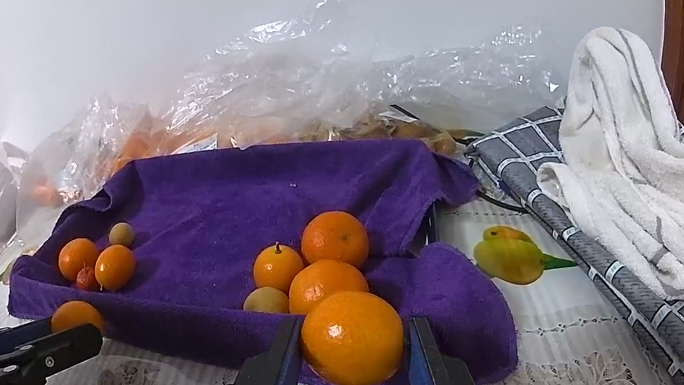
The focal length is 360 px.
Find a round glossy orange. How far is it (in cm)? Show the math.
Position in the image: (325, 278)
Edge pixels: (289, 295), (358, 270)
Apparent size = sqrt((358 - 289)^2 + (295 - 270)^2) = 73 px
Physical size ≈ 3.7 cm
Distance from the camera = focal length * physical size / apparent size = 360 * 3.7 / 73 = 18.2 cm
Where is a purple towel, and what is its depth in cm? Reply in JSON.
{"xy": [203, 212], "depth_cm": 30.4}
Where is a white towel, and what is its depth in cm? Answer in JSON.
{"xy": [660, 199], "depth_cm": 16.5}
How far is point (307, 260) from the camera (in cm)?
21.4
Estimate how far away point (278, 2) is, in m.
0.346
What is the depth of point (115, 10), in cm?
33.8
